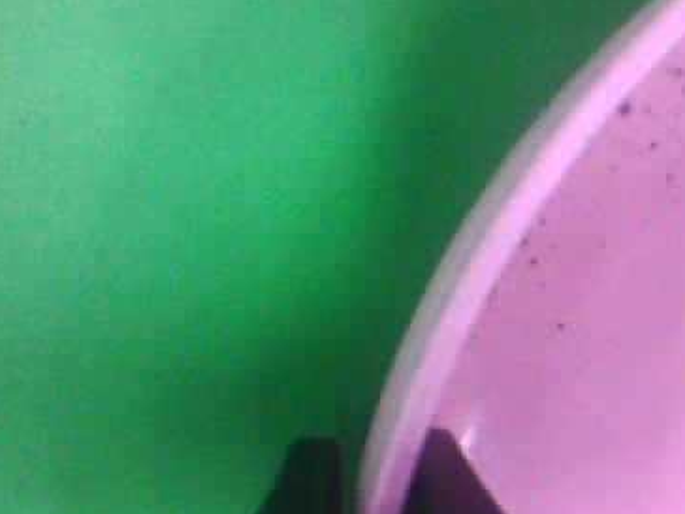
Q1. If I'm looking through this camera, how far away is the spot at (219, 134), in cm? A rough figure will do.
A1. about 12 centimetres

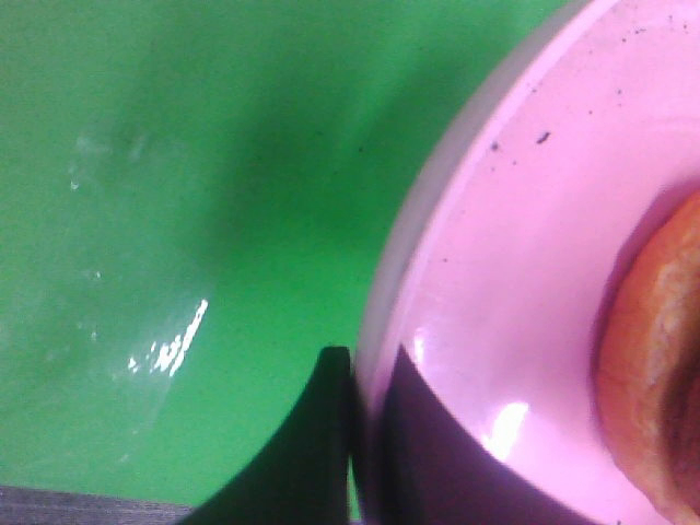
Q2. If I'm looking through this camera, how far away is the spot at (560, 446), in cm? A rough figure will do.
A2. about 14 centimetres

